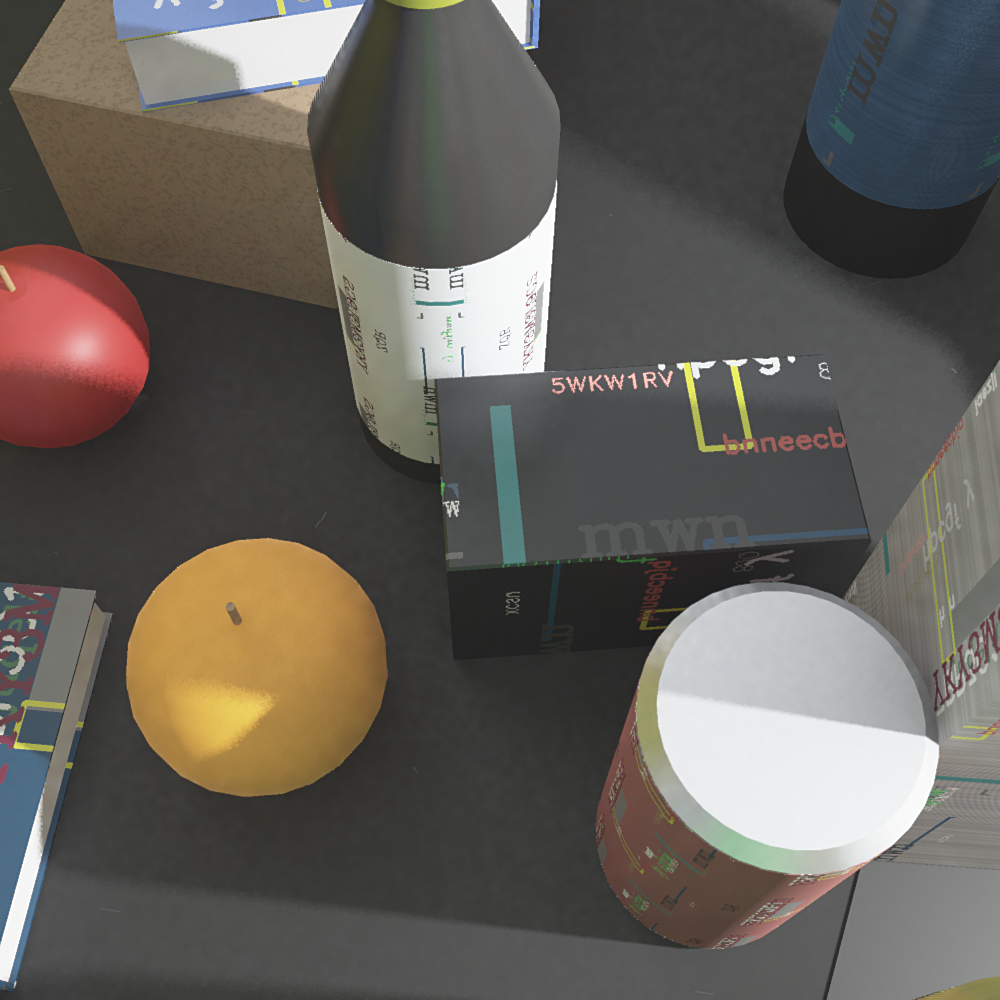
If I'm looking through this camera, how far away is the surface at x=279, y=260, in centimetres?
43.9 centimetres

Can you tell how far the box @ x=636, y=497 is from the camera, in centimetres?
33.8 centimetres

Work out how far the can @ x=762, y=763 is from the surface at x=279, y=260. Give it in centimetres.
27.4 centimetres

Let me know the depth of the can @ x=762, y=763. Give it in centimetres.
25.2 centimetres

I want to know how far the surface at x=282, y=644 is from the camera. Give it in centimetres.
32.1 centimetres

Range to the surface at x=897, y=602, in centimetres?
29.4 centimetres

